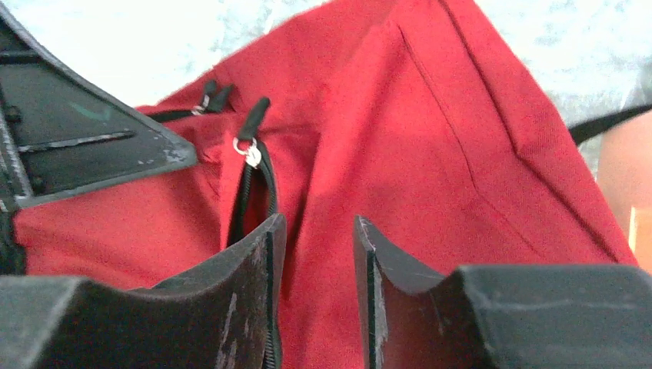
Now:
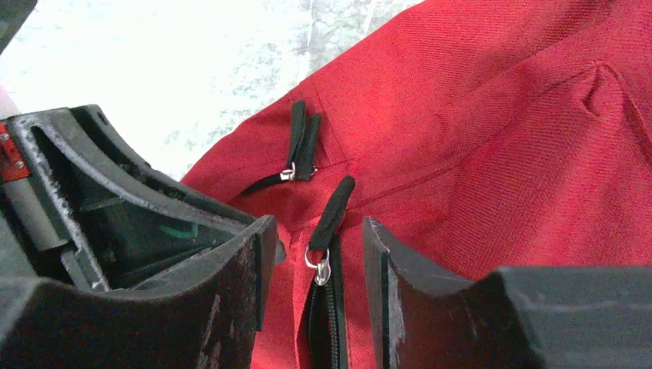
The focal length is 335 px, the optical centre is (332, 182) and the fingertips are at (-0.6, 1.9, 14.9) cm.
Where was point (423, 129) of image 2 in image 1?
[313, 90]
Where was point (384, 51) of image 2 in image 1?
[283, 40]
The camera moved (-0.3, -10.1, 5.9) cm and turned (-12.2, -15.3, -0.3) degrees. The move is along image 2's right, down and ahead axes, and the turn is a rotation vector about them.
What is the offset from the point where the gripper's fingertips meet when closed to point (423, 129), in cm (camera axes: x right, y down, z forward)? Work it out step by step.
Match in image 1: (313, 90)
Lens distortion: small
With the camera's turn undone = (313, 90) rotated by (12.2, 15.3, 0.3) degrees = (407, 4)
Parallax in y = 4 - 129 = -125 px
Pixels from centre = 4 - 182 = -178 px
Depth = (focal length · move down - pixels from centre · move ahead) / parallax = (335 · (-10.1) - (-178) · 5.9) / (-125) = (-3383.5 - (-1050.2)) / (-125) = -2333.3 / (-125) = 18.7 cm
Right of the camera = (x - centre x) · depth / focal length = (423 - 332) · 18.7 / 335 = 5.1 cm
Down from the camera = (y - centre y) · depth / focal length = (129 - 182) · 18.7 / 335 = -3.0 cm
Offset = (right, down, depth) - fingertips = (5.1, -3.0, 18.7) - (-0.6, 1.9, 14.9) = (5.7, -4.9, 3.8) cm
Between the fingers? no
